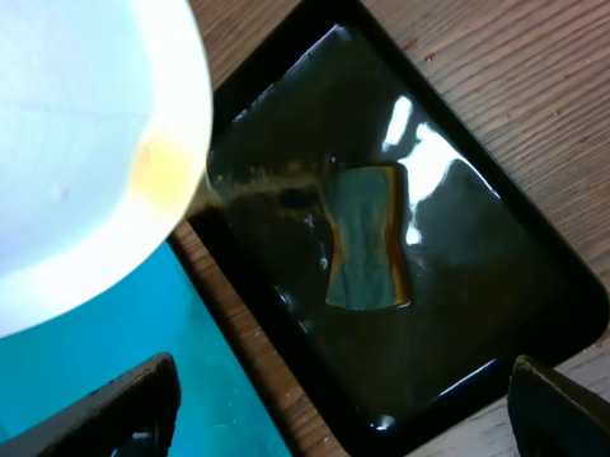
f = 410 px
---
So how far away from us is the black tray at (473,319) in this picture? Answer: approx. 26.6 centimetres
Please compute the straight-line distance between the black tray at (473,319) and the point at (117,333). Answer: approx. 30.6 centimetres
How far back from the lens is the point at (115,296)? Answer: approx. 38.5 centimetres
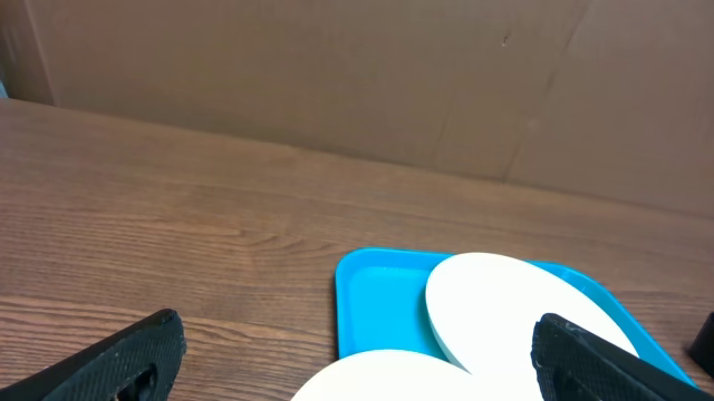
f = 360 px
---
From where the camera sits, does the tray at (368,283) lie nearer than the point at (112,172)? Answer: yep
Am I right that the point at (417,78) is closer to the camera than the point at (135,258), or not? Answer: nope
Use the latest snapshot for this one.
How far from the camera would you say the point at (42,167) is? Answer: approx. 41.9 centimetres
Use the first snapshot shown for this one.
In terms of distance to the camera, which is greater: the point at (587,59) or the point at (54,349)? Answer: the point at (54,349)
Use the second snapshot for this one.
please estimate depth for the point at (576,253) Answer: approx. 48.6 centimetres
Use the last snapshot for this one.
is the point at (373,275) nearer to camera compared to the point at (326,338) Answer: nope
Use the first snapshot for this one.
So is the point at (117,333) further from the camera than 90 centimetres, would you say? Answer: nope
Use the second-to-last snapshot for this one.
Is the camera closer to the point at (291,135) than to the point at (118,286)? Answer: yep
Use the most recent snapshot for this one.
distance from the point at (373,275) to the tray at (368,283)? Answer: approx. 1.3 centimetres
